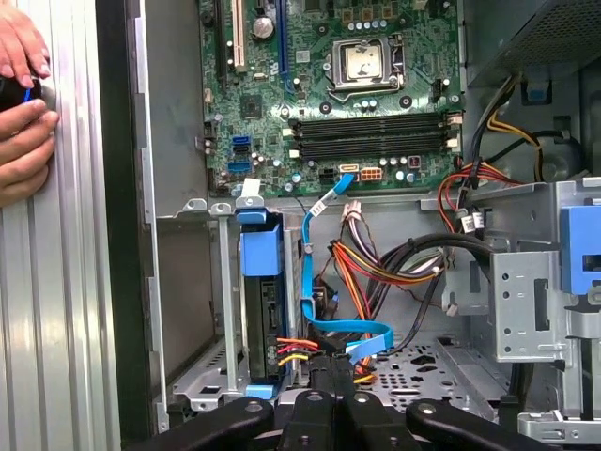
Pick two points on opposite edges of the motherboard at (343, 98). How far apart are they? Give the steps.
True size: about 24.6 cm
Edge pixels: (204, 98), (461, 98)
Size in pixels = 461 - 204 = 257 px
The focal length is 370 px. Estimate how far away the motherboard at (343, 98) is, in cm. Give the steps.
Depth = focal length * true size / size in pixels = 370 * 24.6 / 257 = 35.4 cm
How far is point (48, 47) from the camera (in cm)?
40.9
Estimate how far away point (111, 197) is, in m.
0.217
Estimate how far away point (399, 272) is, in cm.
33.8
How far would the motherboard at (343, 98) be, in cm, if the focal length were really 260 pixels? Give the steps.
Depth = focal length * true size / size in pixels = 260 * 24.6 / 257 = 24.9 cm
